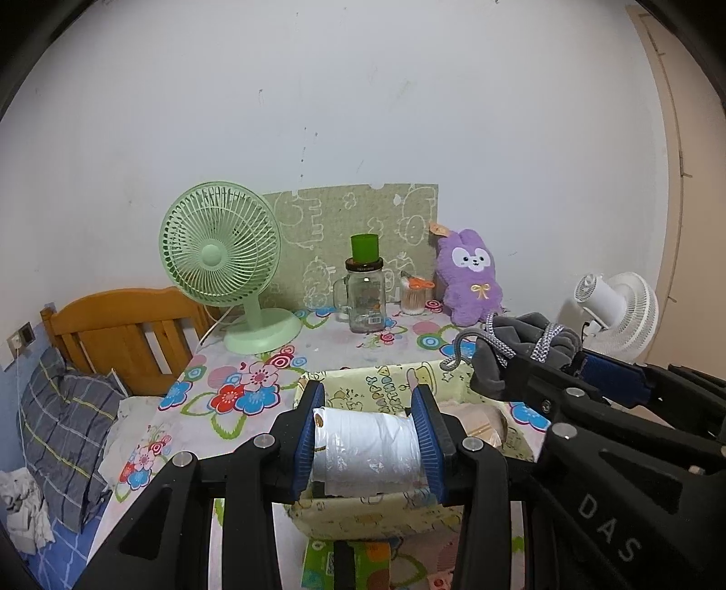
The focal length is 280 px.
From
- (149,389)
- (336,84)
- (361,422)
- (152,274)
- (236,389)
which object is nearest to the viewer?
(361,422)

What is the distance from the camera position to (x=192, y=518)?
0.046 meters

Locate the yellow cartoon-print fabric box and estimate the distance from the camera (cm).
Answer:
[363, 515], 15.8 cm

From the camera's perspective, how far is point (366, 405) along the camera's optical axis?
303mm

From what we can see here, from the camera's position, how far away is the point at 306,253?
2.038ft

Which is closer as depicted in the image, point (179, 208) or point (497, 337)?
point (497, 337)

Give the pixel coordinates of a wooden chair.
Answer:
(123, 336)

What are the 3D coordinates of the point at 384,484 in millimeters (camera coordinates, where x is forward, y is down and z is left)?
(88, 60, -7)

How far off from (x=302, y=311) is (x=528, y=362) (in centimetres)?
60.2

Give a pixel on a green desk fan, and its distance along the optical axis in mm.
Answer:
[223,268], 388 mm

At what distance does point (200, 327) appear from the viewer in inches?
24.91

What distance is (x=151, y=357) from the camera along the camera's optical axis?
27.23 inches

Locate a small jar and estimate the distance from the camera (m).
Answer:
[414,297], 0.598 m

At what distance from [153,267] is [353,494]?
2.532 ft

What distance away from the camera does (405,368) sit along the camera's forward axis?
0.958 feet

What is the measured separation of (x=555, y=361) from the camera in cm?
10.2

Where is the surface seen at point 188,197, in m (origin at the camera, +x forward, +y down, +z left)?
(0.336, -0.183, 0.271)

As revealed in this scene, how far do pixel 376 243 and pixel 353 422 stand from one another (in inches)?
17.25

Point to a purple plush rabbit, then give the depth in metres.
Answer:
(472, 284), 0.541 metres

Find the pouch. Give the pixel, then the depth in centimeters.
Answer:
(522, 347), 11.5 centimeters

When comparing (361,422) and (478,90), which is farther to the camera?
(478,90)

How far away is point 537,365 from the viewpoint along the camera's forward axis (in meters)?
0.097

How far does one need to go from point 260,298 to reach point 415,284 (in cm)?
37.7
